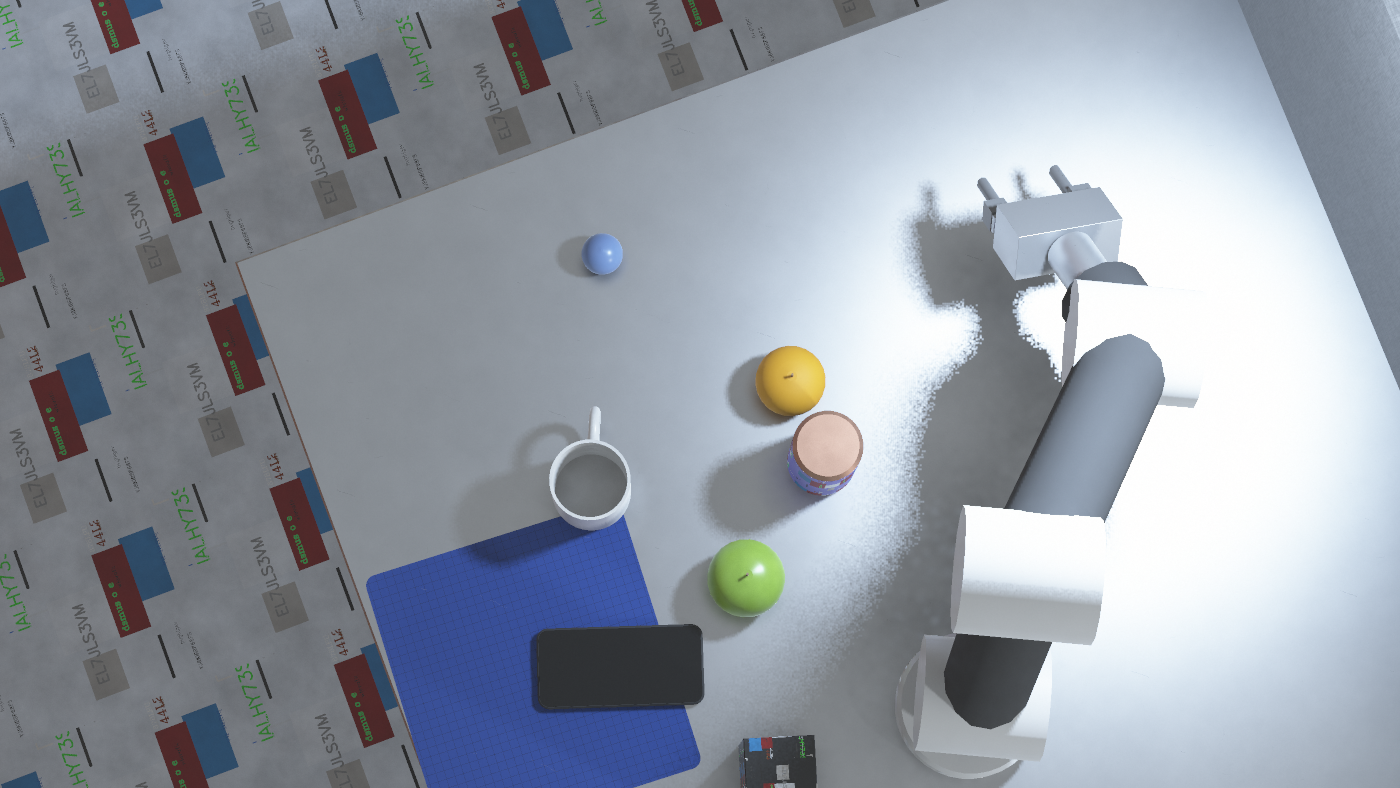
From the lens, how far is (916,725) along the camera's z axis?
2997mm

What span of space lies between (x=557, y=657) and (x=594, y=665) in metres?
0.036

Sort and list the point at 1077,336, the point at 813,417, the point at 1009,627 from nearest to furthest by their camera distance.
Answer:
the point at 1009,627 < the point at 1077,336 < the point at 813,417

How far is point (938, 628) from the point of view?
3150 mm

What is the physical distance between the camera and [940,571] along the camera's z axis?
124.32 inches

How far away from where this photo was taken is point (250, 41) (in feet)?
13.201

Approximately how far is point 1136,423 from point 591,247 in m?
0.612

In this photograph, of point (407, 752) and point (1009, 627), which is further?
point (407, 752)

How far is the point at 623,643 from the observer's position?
10.284ft

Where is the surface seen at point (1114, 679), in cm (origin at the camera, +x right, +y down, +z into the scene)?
(39.5, 27.2, 314.5)

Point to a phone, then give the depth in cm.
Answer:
(620, 666), 313.1 cm

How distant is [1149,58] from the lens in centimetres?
323.4

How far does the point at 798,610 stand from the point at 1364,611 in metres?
0.541

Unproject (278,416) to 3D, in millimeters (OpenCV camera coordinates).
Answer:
(-505, 27, 3957)

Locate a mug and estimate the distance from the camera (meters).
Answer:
[590, 481], 3.161 meters

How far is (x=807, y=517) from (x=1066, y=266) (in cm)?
37.3

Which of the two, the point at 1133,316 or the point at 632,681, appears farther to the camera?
the point at 632,681

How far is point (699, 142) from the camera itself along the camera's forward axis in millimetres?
3215

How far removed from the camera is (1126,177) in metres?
3.217
